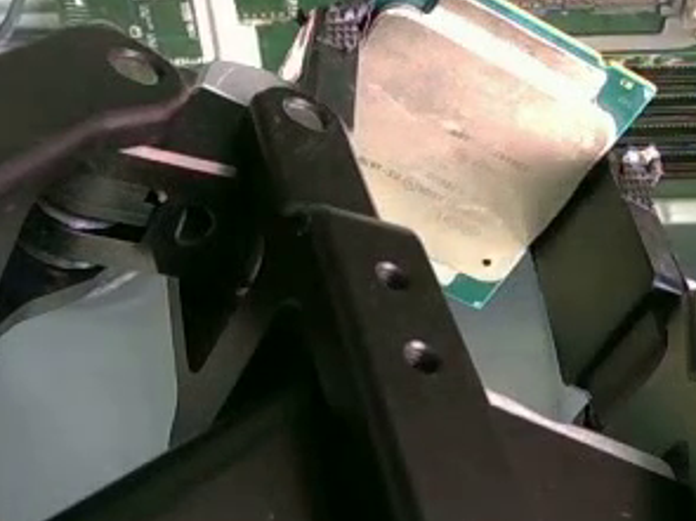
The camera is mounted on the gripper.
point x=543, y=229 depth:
16cm
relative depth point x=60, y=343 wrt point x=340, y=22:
13cm
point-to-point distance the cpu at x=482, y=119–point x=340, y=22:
3cm
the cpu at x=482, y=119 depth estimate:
15cm
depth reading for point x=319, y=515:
7cm
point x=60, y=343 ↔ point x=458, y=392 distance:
20cm
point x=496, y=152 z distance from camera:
15cm
